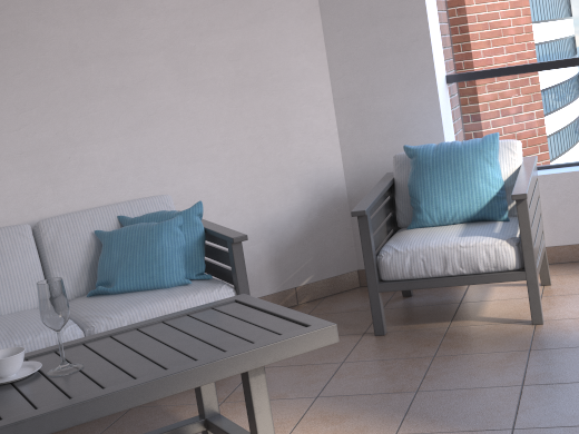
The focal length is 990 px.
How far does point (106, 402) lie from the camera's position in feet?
9.24

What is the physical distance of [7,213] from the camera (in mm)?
4693

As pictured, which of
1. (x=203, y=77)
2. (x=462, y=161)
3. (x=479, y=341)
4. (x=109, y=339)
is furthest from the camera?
(x=203, y=77)

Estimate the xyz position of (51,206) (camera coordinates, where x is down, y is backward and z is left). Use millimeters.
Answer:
(-55, -4780, 1121)

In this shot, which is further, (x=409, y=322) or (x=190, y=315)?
(x=409, y=322)

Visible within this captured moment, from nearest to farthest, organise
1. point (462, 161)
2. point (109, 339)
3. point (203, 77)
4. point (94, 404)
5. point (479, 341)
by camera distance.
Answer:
point (94, 404)
point (109, 339)
point (479, 341)
point (462, 161)
point (203, 77)

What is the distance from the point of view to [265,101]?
524cm

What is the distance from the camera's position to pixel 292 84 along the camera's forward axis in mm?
5304

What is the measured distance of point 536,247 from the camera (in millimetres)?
4426

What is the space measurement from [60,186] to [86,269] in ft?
1.57

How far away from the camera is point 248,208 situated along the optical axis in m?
5.24

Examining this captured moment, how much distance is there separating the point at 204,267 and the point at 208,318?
3.30 feet

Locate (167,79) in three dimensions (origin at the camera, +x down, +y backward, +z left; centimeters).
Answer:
(-69, -499, 61)

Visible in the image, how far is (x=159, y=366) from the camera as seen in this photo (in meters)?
3.02

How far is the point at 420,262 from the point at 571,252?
4.22ft

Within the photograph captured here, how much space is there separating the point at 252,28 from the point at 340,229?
121 cm

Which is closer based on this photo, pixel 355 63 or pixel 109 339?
pixel 109 339

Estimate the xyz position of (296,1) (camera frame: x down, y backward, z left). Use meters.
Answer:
(-1.16, -5.28, -0.04)

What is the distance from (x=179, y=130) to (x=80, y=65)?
0.59 metres

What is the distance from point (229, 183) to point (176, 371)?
2342mm

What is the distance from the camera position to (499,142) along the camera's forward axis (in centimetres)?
488

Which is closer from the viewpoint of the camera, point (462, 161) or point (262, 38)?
point (462, 161)

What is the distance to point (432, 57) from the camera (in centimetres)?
521
